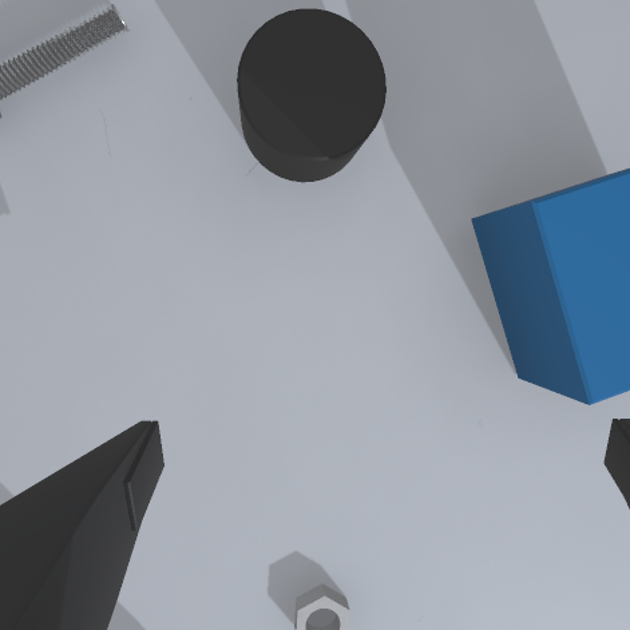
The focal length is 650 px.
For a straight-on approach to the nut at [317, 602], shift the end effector 1.8 cm to the left and 7.0 cm down.
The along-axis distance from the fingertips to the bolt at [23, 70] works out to 6.0 cm.
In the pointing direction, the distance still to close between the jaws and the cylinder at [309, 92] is 4.1 cm.
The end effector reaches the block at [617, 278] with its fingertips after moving 5.9 cm to the right, 3.2 cm up and 2.4 cm forward.
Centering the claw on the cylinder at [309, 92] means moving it 1.8 cm to the left and 7.5 cm up.
